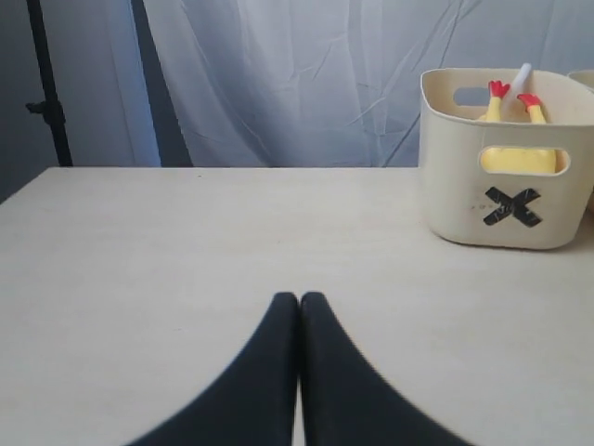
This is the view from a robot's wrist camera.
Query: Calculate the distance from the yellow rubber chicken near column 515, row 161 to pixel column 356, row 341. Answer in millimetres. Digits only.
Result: 241
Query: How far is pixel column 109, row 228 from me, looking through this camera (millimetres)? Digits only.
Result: 549
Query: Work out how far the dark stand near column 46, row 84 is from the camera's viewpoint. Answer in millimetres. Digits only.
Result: 773
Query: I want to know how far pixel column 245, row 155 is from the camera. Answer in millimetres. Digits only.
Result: 953
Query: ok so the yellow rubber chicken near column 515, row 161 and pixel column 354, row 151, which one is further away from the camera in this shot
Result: pixel column 354, row 151
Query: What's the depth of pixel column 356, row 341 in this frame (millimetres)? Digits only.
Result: 379
